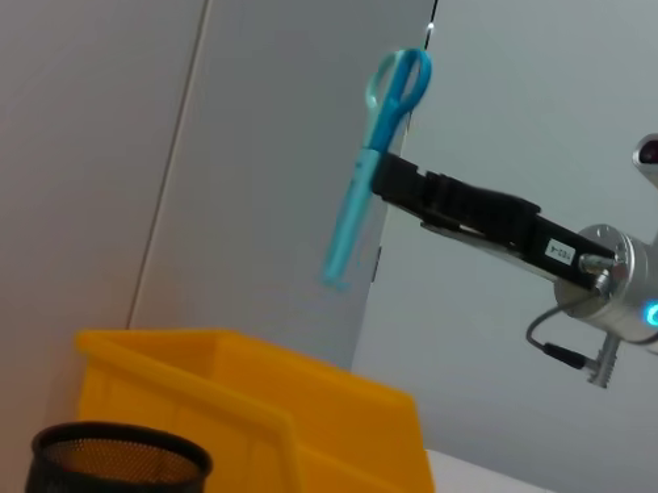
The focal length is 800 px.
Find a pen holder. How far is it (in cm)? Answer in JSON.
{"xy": [118, 460], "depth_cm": 41.7}
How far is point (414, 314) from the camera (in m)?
0.94
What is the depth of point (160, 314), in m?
0.62
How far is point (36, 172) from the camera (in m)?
0.49
